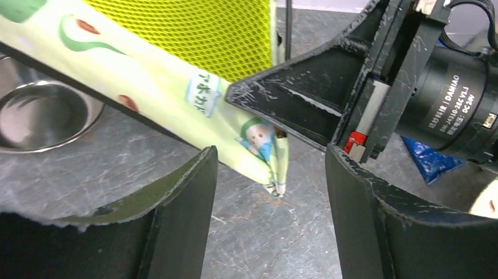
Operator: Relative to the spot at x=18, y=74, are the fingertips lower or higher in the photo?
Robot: The fingertips are lower in the photo.
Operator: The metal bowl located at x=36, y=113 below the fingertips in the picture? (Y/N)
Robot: N.
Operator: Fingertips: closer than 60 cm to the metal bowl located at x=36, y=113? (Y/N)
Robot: Y.
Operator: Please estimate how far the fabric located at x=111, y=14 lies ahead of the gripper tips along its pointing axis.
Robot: The fabric located at x=111, y=14: 11.2 cm.
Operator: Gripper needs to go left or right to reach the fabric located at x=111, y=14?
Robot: I'm going with left.
